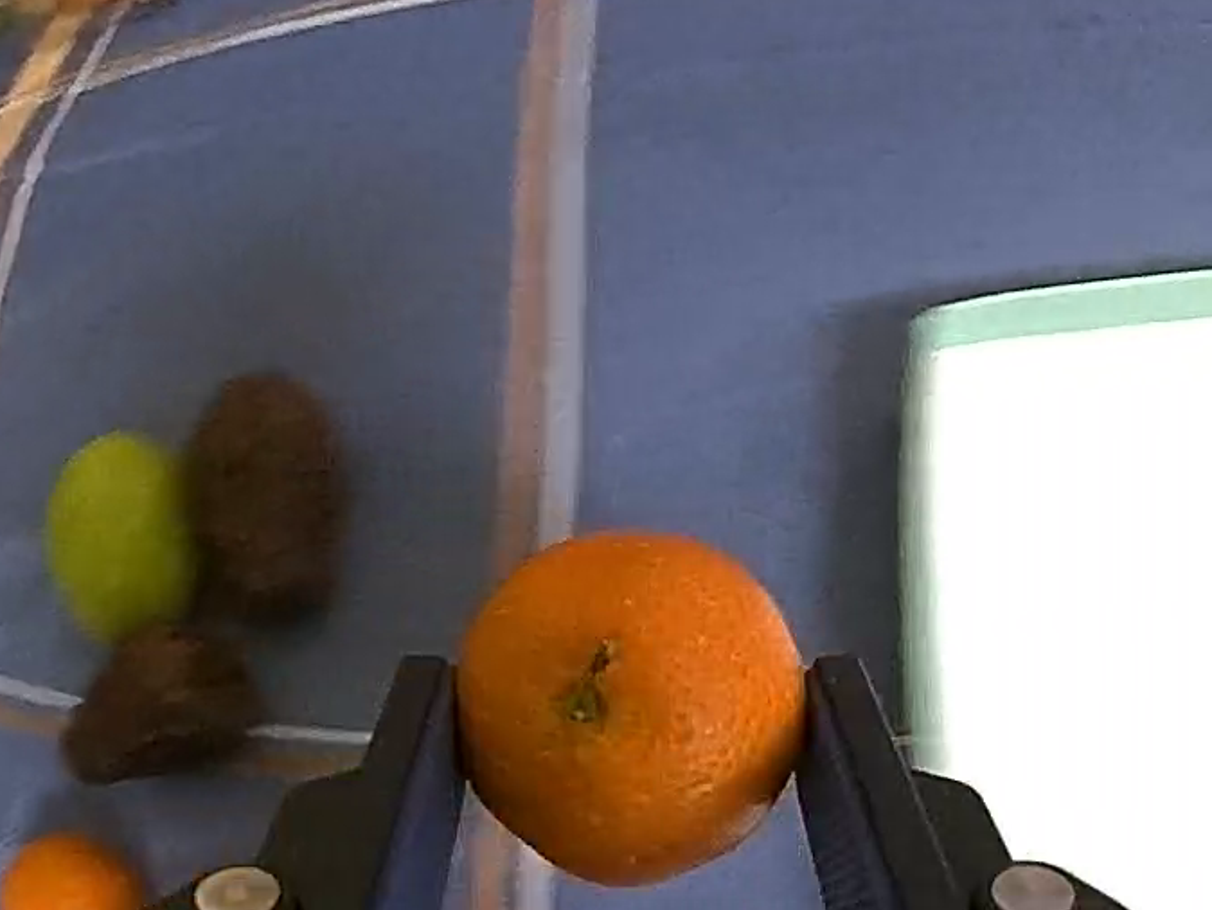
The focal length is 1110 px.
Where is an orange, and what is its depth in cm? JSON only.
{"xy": [628, 675], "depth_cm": 10.3}
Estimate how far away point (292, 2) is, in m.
0.36
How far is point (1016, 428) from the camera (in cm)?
22.1
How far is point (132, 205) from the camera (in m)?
0.33
